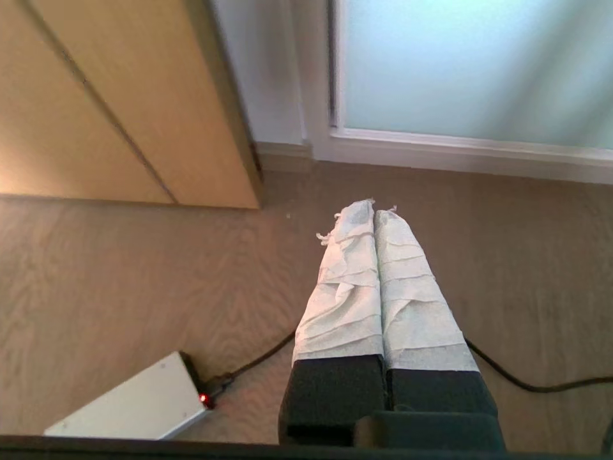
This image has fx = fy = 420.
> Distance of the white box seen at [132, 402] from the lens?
61.4 cm
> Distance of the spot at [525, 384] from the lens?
63.6 cm
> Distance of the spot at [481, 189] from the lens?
78.6 cm
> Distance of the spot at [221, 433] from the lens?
63.4 cm
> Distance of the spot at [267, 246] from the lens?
76.0 cm
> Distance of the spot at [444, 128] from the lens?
71.9 cm
